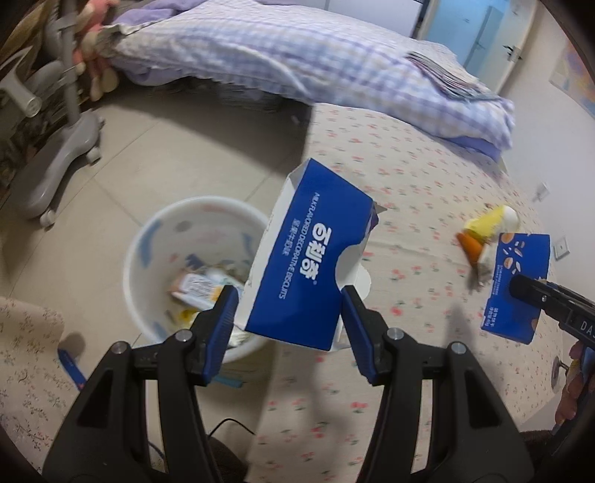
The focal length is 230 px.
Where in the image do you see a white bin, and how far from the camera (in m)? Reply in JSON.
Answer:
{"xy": [148, 241], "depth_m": 0.235}

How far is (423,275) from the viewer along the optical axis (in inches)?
9.07

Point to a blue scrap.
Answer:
(70, 366)

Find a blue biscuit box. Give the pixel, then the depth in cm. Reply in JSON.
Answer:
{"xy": [308, 253], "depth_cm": 10.9}

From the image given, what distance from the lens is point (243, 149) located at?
744 millimetres

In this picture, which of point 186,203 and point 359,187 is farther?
point 359,187

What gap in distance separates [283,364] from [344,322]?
0.382 feet

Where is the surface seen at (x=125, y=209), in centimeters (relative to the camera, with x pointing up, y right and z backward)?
(7.7, -49.9, -57.1)

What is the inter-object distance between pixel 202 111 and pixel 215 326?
39.76 inches

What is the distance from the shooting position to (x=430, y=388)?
0.164m

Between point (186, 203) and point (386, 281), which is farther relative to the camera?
point (186, 203)

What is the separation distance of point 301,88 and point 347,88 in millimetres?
119

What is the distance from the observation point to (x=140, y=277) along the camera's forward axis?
0.222 m

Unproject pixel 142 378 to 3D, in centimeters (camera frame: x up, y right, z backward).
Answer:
(-5.5, -5.5, -6.1)

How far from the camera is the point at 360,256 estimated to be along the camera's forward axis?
12.3 cm

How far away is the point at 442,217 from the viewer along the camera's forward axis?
0.922 feet

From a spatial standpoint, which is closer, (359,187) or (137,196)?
(359,187)

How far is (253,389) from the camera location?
41.2 cm

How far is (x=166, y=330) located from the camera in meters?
0.229

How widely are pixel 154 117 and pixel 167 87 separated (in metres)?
0.249
